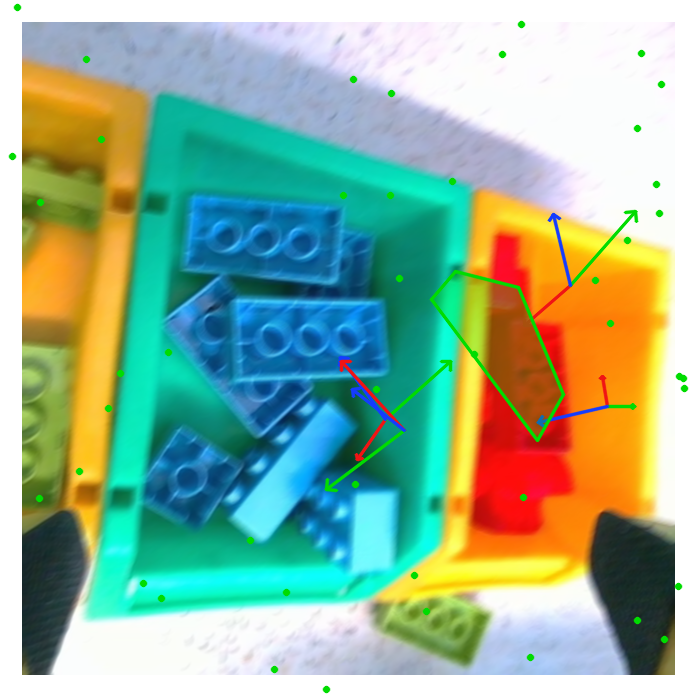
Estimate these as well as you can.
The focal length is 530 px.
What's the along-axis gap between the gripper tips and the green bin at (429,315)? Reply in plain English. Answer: The green bin at (429,315): 12.4 cm.
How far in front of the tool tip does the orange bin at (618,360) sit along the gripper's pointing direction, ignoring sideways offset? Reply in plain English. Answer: The orange bin at (618,360) is 16.7 cm ahead.
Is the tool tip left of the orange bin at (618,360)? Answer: yes
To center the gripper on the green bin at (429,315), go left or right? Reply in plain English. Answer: Right!
